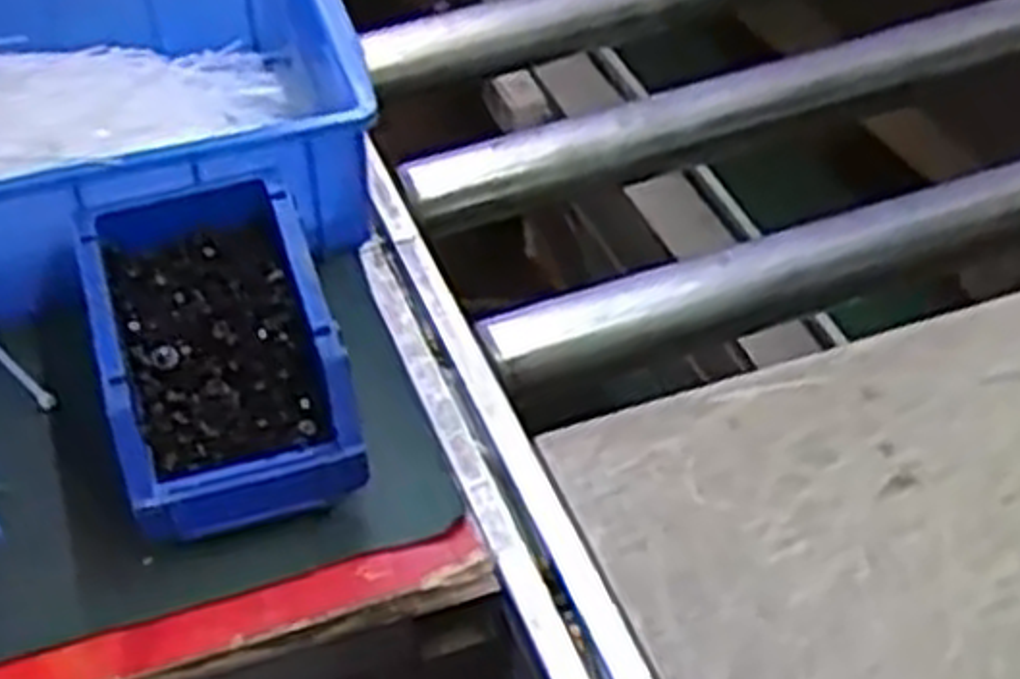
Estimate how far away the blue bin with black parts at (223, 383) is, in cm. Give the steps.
Opposite edges: (184, 191), (257, 525)
Actual span ≈ 15.4 cm
Span in the image = √((257 − 184)² + (525 − 191)²) = 342 px
Focal length ≈ 1360 px
Distance from the camera = focal length × actual span ÷ span in the image = 1360 × 15.4 ÷ 342 = 61.2 cm
